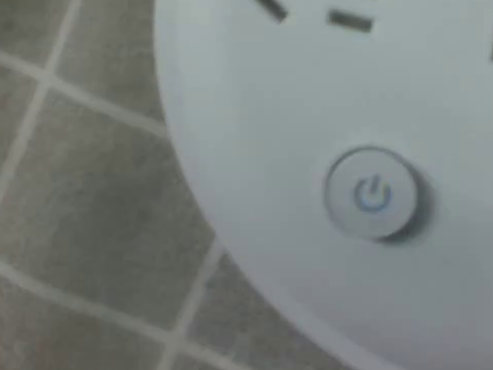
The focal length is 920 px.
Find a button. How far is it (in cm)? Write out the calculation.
Pixel: (369, 179)
Endpoints: (325, 193), (418, 193)
Size in the image = 418 - 325 = 93 px
Physical size: about 1.5 cm
Depth = focal length * physical size / size in the image = 920 * 1.5 / 93 = 14.8 cm
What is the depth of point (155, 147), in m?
0.188
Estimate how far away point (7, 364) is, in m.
0.189
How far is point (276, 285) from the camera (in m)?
0.158
